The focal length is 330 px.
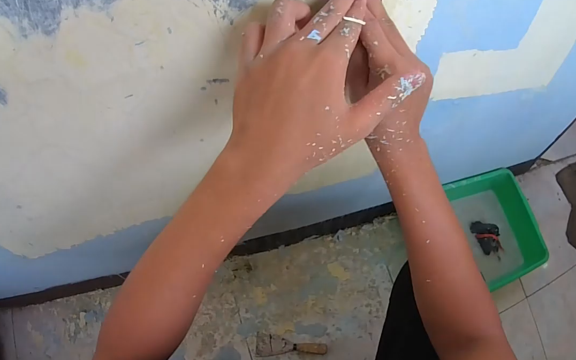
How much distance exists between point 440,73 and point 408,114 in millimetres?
167

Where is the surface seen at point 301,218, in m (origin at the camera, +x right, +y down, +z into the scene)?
(0.031, 0.090, 0.773)

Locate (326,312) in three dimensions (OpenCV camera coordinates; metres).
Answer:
(0.091, 0.333, 0.777)

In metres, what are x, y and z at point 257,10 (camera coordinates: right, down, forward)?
(-0.030, -0.151, 0.264)

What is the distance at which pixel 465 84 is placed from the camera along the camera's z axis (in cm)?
44.0

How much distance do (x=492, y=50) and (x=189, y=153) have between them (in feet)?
1.47

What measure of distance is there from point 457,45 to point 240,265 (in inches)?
27.70

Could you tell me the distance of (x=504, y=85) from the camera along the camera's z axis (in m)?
0.46

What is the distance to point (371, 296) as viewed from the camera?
796 millimetres

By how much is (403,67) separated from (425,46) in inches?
5.29

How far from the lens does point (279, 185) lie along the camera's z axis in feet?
0.79

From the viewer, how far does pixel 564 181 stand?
983 millimetres

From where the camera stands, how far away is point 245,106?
24.1cm

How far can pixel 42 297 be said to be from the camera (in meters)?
0.76

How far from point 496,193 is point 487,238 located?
17.8cm

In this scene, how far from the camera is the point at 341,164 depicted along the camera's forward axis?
0.61 m

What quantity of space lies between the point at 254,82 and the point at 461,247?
256mm

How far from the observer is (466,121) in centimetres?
54.0
